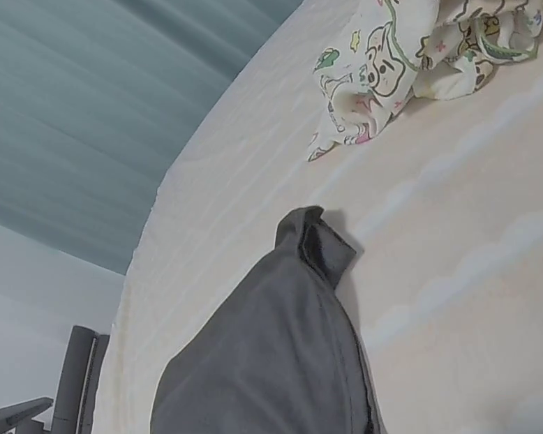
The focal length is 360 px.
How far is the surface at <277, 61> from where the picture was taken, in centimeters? 83.7 cm from the camera.
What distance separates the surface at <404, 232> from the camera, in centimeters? Somewhere near 20.6 cm.
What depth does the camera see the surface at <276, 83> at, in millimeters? Close to 702 mm.
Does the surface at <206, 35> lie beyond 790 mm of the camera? Yes.
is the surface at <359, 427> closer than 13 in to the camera Yes.
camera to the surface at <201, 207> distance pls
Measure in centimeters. Somewhere near 71.7 cm.
